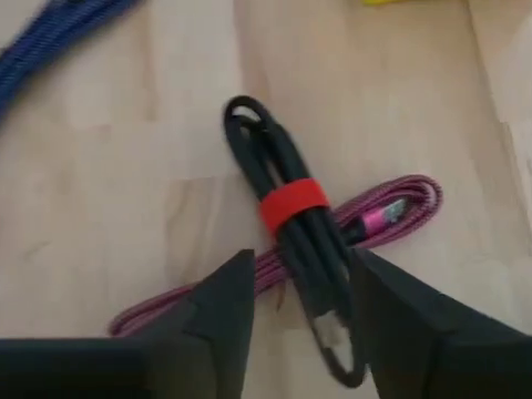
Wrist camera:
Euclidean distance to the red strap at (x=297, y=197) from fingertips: 1.6 in
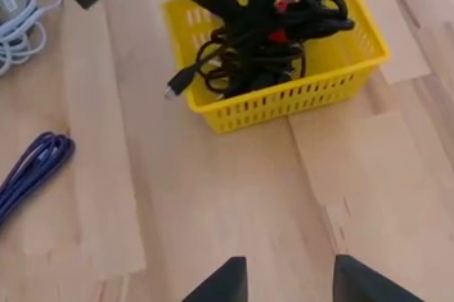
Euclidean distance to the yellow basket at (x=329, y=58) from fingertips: 11.8 in
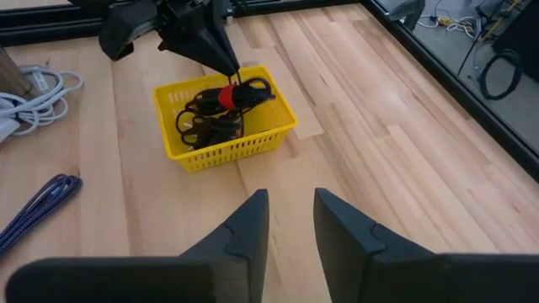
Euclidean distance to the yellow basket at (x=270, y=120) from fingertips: 10.6 in
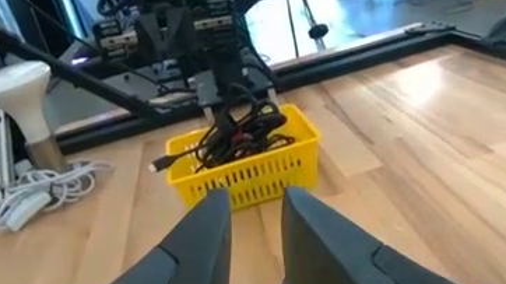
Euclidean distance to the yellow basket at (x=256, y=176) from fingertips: 13.0 in
